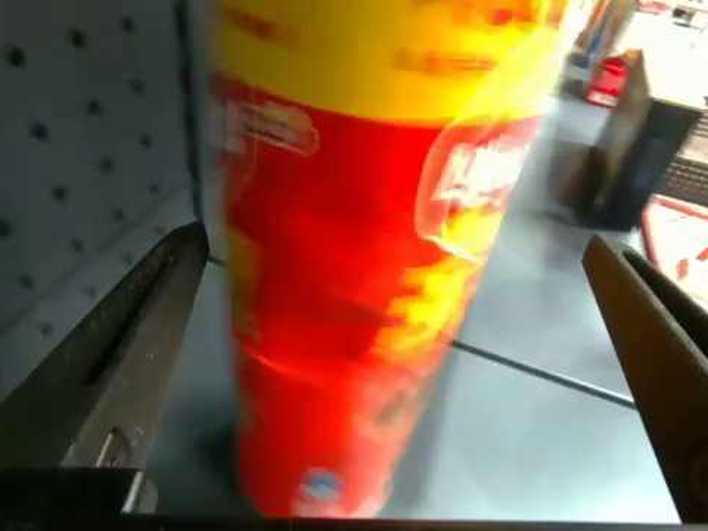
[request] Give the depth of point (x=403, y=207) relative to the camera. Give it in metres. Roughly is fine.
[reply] 0.09 m
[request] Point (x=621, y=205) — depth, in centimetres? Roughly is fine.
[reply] 39 cm
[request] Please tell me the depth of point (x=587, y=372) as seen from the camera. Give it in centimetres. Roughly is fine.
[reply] 26 cm
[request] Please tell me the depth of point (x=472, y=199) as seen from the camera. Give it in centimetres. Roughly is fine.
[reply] 10 cm
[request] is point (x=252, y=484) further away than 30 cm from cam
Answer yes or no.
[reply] no
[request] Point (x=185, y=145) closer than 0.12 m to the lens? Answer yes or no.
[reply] no
